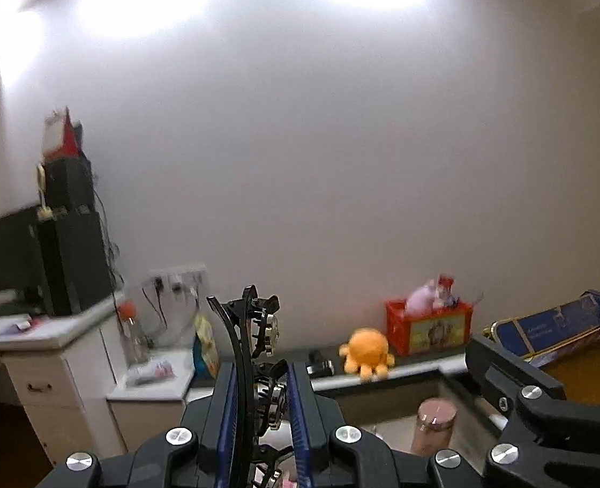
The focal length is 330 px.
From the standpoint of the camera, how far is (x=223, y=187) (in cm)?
126.4

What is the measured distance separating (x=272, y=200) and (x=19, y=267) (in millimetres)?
1143

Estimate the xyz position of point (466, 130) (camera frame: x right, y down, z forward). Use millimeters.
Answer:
(782, -542, 1337)

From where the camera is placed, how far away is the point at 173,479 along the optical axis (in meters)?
0.055

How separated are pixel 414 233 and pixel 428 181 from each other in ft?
0.772

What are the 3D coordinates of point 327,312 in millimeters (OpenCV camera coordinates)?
(114, 279, 1342)

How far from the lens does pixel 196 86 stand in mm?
1217

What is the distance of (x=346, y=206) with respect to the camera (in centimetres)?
131.3

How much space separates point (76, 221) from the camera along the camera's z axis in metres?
0.993

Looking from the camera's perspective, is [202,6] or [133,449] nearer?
[133,449]

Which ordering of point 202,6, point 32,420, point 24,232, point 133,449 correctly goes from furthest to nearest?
point 202,6 → point 24,232 → point 133,449 → point 32,420

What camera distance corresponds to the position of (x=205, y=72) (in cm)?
121.6

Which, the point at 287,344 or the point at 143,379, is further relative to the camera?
the point at 287,344

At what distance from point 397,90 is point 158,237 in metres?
1.196

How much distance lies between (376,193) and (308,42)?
2.351 feet

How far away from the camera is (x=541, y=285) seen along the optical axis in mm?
1440

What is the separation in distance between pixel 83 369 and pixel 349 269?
106.0cm

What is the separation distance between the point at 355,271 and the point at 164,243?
790 millimetres

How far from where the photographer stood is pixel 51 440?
75.3 centimetres

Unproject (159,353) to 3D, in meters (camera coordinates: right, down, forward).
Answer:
(-0.586, 0.450, 1.238)

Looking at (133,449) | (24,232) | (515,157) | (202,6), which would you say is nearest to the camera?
(133,449)

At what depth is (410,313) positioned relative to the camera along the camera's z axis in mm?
1205

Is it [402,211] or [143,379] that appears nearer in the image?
[143,379]
